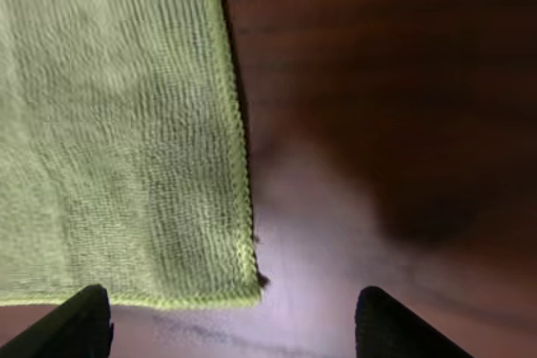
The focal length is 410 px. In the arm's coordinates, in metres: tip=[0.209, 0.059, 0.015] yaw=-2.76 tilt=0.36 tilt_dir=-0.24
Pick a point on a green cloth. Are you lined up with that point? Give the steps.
Green cloth: at (36, 166)
Spot straight below the gripper: (257, 264)
Error right in the image ≈ -0.077 m
Error up in the image ≈ 0.025 m
Image right, in the arm's axes = (cos(yaw), sin(yaw)) = (cos(-2.76), sin(-2.76)) = (-0.928, -0.372)
Image up, in the arm's axes = (-sin(yaw), cos(yaw)) = (0.372, -0.928)
Move = error right × image right + error up × image up = -0.077 × (-0.928, -0.372) + 0.025 × (0.372, -0.928) = (0.081, 0.005) m
Target = tip + move = (0.209, 0.059) + (0.081, 0.005) = (0.290, 0.064) m
Distance to move = √(0.081² + 0.005²) = 0.081 m
Lined up (within 0.02 m)? 0.081 ≥ 0.02, so no
